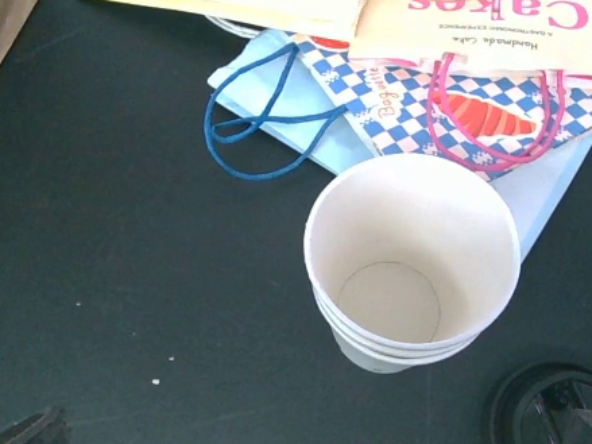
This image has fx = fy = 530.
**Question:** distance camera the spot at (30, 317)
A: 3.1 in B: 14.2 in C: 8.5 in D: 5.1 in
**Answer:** B

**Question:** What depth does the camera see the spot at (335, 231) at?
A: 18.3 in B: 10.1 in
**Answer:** B

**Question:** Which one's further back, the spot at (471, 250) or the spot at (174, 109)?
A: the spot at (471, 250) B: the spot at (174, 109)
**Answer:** B

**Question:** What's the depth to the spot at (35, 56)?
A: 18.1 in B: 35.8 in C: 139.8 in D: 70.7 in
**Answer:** A

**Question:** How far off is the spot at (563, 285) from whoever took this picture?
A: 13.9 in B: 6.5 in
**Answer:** A

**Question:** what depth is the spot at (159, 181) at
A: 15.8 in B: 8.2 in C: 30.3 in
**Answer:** A

